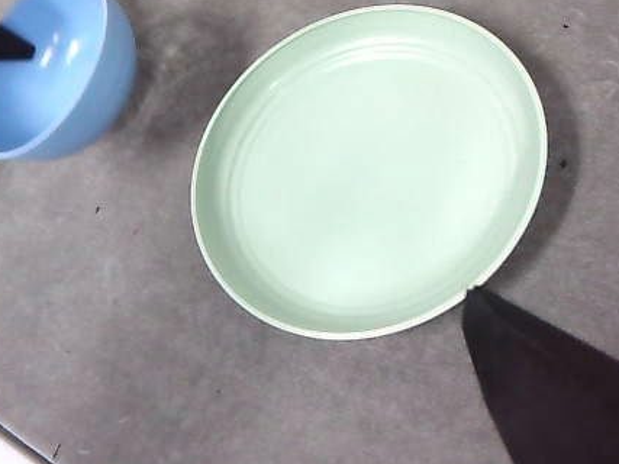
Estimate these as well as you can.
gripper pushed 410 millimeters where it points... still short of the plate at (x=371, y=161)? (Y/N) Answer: N
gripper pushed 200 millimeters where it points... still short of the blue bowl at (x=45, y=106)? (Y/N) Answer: Y
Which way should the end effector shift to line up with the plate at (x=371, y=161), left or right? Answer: right
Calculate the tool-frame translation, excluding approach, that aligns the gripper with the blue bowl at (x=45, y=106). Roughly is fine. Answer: 13 centimeters left, 7 centimeters down
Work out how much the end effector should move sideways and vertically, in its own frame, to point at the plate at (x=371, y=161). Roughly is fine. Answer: 8 centimeters right, 7 centimeters down
